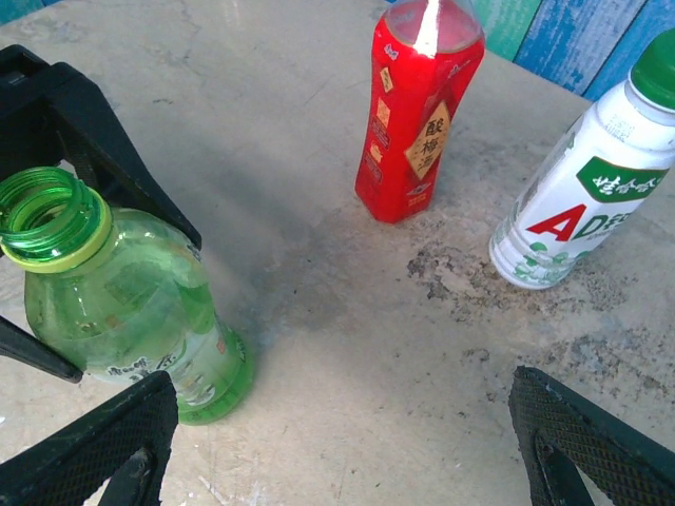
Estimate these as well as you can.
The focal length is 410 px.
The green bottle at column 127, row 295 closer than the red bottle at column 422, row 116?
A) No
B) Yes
B) Yes
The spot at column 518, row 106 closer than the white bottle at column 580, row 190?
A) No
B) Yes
A) No
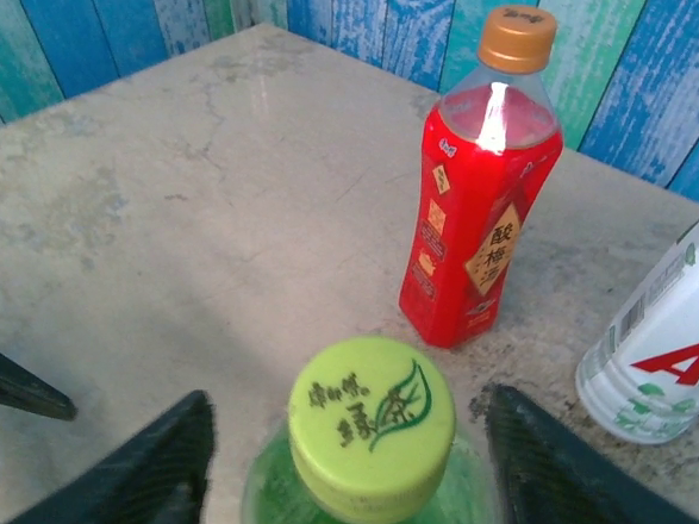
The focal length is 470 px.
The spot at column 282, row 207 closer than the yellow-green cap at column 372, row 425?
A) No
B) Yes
A) No
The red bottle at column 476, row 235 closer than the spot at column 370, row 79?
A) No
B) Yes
B) Yes
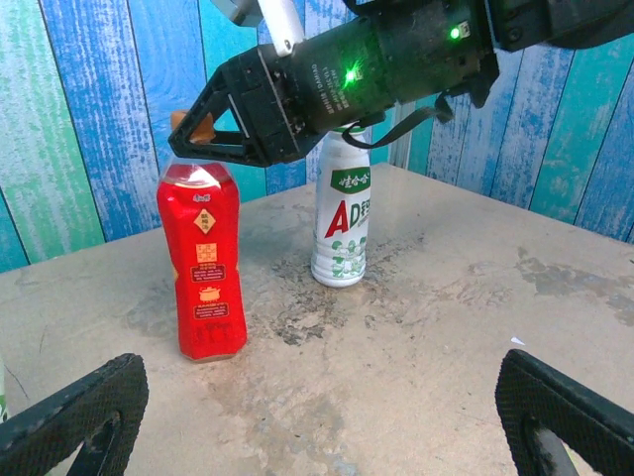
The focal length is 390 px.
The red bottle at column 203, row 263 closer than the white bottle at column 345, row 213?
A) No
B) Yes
B) Yes
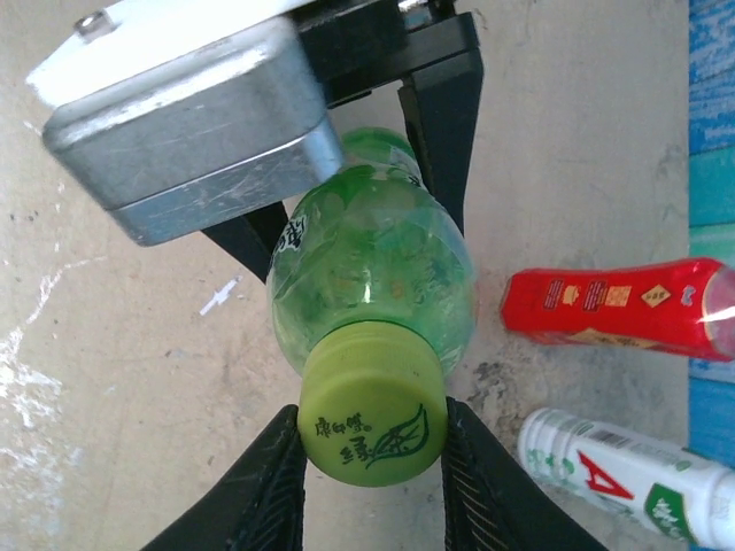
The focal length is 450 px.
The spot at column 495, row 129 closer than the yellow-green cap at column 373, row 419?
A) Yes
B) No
B) No
